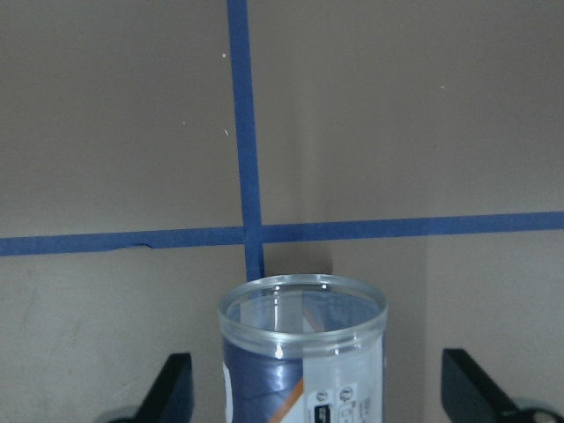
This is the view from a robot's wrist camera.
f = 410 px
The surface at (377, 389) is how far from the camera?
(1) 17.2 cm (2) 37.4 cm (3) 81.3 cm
(1) 17.2 cm
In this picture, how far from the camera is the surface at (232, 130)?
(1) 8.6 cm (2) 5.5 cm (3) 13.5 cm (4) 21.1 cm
(4) 21.1 cm
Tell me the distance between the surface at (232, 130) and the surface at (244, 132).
0.6 cm.
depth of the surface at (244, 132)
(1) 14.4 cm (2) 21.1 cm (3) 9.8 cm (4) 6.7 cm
(2) 21.1 cm
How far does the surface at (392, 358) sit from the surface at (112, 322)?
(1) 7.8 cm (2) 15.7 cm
(2) 15.7 cm
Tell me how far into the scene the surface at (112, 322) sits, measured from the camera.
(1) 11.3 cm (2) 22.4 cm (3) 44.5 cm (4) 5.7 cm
(2) 22.4 cm
